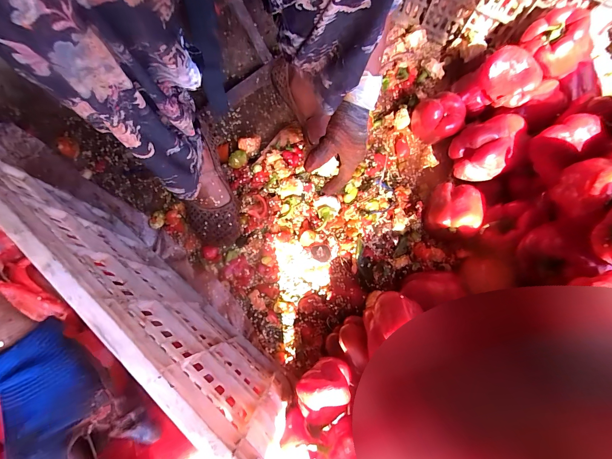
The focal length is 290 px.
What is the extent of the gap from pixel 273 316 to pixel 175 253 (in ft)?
0.697

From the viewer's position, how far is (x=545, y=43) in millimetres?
480

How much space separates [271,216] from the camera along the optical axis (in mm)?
527

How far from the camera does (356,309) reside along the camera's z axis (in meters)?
0.488

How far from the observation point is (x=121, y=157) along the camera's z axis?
0.577 m

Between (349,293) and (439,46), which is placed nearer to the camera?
(349,293)

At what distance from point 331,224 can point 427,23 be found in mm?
492

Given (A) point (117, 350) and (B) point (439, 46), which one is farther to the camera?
(B) point (439, 46)

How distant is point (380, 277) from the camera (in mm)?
491

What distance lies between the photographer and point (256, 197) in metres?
0.535

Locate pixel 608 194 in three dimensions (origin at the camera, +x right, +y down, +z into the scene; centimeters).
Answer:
(35.3, -4.0, 34.8)

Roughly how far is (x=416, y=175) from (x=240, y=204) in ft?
1.134

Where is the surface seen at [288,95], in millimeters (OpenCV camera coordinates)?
(-30, -232, 510)

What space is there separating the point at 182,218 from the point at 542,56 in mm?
670

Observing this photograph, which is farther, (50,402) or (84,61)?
(50,402)

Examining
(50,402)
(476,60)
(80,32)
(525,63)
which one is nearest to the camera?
(80,32)

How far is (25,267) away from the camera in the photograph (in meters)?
0.346

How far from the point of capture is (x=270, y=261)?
0.529m

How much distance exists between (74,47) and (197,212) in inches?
15.18

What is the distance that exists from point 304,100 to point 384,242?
27.7cm

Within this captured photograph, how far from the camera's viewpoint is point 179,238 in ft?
1.764

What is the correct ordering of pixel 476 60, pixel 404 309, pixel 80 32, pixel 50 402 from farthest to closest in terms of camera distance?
pixel 476 60 > pixel 404 309 > pixel 50 402 > pixel 80 32

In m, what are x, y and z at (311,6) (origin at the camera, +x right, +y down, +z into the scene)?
(0.004, -0.153, 0.203)
